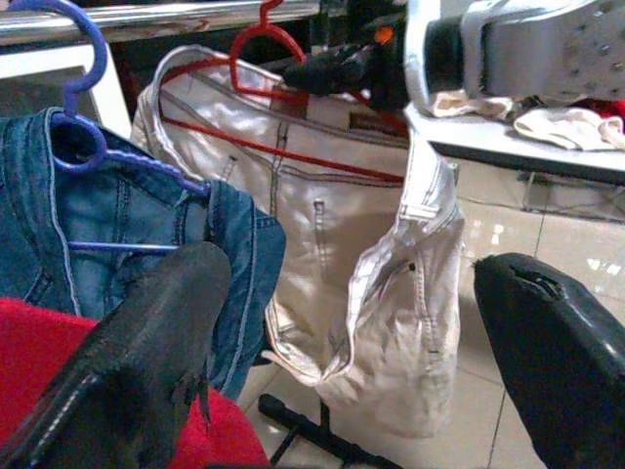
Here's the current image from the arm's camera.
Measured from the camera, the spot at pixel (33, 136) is 0.226 meters away.
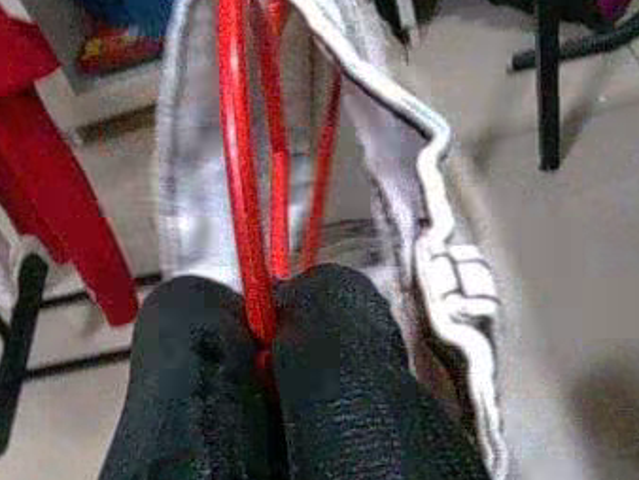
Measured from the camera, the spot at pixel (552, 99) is 0.972 meters away.
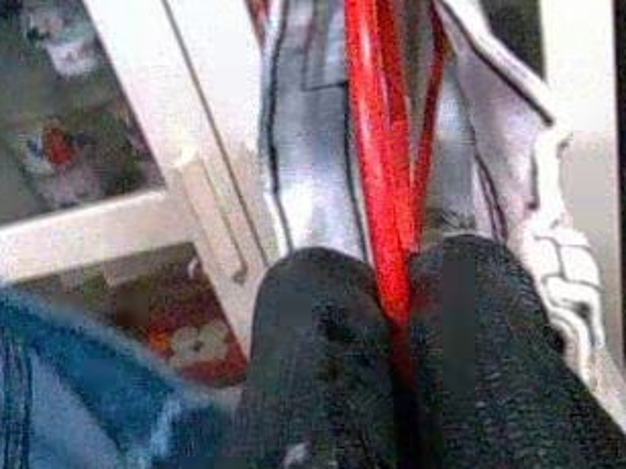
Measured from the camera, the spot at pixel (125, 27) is 0.721 meters away.
